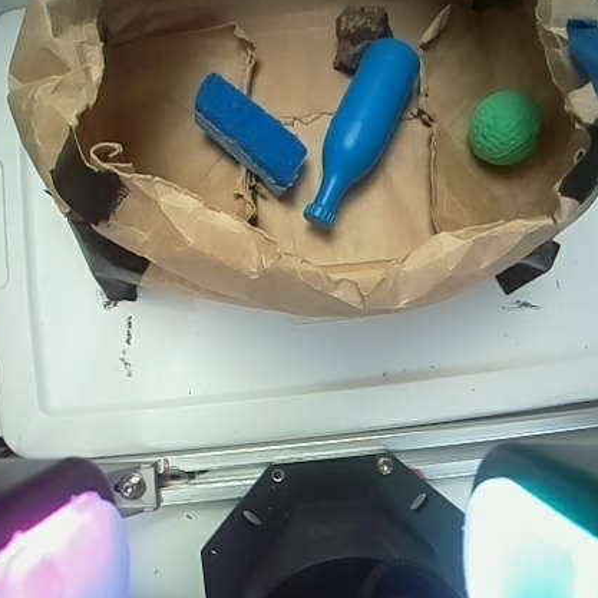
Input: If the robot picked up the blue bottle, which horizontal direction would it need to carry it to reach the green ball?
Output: Right
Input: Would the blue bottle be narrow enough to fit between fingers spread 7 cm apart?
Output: Yes
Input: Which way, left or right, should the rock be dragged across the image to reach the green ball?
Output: Right
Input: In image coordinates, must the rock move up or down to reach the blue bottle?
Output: Down
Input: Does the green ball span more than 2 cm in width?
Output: Yes
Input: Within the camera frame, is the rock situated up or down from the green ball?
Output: Up
